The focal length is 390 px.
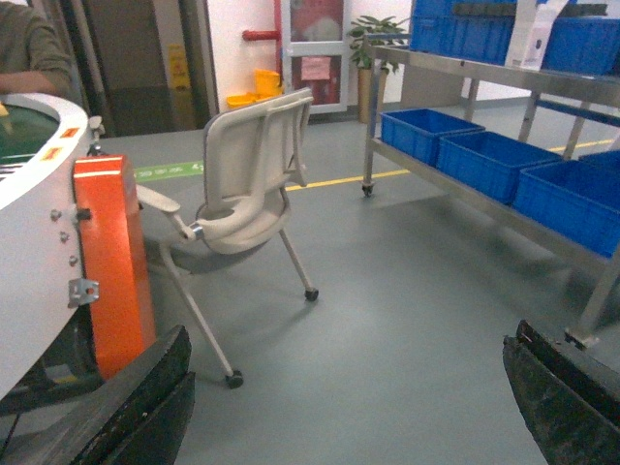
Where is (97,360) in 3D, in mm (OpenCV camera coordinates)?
(-403, 216, 713)

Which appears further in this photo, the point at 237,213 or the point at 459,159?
the point at 459,159

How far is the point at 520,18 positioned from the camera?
55.14 inches

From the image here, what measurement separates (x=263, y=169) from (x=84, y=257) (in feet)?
1.577

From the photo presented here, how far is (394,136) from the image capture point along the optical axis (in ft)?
7.106

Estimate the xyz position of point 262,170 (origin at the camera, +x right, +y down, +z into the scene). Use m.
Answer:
(-0.149, -0.190, 1.038)

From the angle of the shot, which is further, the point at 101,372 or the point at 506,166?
the point at 506,166

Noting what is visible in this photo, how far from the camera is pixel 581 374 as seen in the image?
78 mm

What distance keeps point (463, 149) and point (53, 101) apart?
60.01 inches

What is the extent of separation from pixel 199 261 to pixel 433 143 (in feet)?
4.212

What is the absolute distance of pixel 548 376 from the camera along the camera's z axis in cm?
8.7

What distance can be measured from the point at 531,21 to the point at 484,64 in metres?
0.192

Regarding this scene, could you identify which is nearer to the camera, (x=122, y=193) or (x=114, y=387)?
(x=114, y=387)

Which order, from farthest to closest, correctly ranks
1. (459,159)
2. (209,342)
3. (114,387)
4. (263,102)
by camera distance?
(459,159), (209,342), (263,102), (114,387)

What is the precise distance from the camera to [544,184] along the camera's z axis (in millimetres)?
1402

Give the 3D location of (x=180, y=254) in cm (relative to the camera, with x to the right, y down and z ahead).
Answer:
(-40.6, 3.4, 115.5)

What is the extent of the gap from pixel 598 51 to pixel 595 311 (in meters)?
0.900

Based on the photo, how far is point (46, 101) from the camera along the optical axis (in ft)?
3.743

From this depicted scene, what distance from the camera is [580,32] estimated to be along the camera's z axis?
4.537 feet

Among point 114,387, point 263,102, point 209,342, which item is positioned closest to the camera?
point 114,387

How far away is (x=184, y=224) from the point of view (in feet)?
3.552

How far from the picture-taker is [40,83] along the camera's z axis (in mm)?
1254

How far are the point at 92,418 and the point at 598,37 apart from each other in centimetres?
178.7
